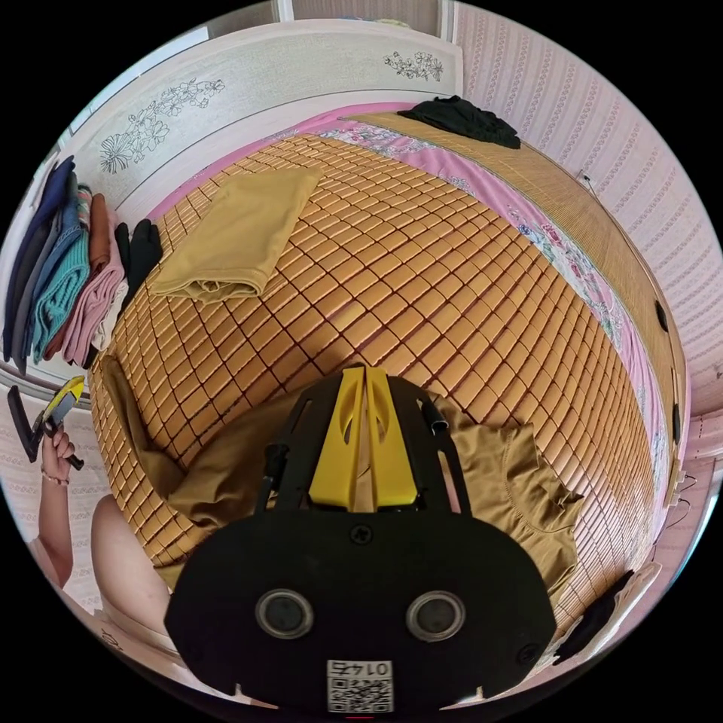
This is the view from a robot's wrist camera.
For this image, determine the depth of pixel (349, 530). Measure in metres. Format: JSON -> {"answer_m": 0.04}
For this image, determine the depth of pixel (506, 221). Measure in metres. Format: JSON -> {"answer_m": 0.25}
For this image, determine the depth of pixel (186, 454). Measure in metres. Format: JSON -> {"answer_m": 0.17}
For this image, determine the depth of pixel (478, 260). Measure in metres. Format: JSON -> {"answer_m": 0.23}
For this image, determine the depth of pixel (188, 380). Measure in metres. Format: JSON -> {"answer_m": 0.19}
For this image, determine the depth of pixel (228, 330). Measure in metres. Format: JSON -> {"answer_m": 0.20}
